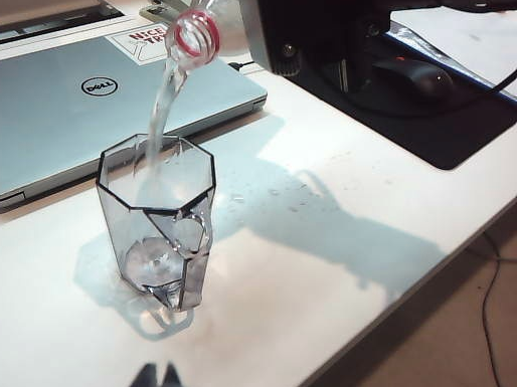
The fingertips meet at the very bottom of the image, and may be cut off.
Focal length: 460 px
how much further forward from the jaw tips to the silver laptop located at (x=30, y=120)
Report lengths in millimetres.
375 mm

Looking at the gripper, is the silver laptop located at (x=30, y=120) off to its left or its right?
left

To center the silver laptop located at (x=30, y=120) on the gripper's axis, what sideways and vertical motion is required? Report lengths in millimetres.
168 mm to the left and 74 mm down

